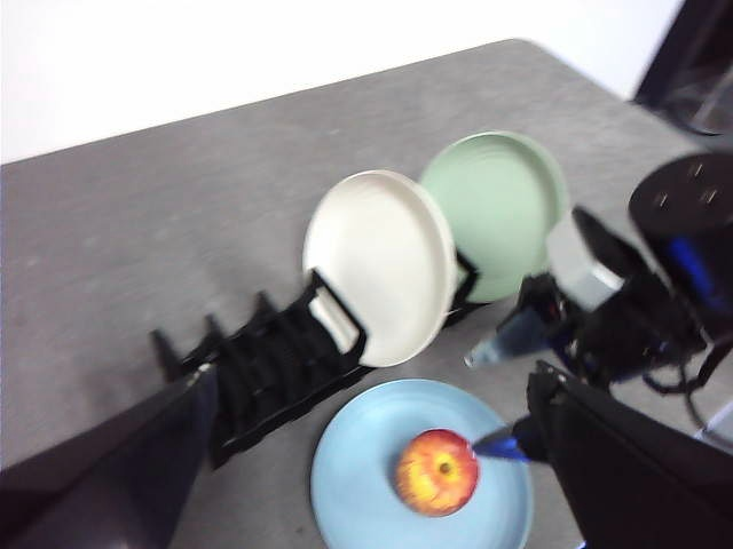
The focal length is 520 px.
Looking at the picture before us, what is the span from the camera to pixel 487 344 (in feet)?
1.438

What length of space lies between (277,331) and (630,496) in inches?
20.47

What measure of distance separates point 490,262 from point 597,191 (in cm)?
33.5

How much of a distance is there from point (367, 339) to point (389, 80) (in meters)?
0.671

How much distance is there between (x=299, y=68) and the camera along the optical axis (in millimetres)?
935

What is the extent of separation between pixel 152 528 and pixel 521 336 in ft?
1.099

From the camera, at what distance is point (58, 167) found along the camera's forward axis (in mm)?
748

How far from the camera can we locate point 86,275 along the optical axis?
2.058ft

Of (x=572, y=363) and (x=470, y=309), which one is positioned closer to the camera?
(x=572, y=363)

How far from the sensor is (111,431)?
94 mm

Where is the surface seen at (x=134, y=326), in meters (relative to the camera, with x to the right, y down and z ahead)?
(-0.270, 0.058, 0.587)

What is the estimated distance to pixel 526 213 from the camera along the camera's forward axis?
0.610 meters

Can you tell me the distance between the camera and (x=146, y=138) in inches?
32.17

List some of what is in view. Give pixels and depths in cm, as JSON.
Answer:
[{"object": "apple", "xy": [435, 471], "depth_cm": 45.4}, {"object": "cream plate", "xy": [378, 263], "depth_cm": 56.8}]

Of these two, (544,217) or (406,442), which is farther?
(544,217)

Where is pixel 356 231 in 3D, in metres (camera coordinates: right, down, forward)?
(-0.021, -0.049, 0.581)

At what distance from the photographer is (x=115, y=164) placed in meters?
0.768

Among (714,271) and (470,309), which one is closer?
(714,271)
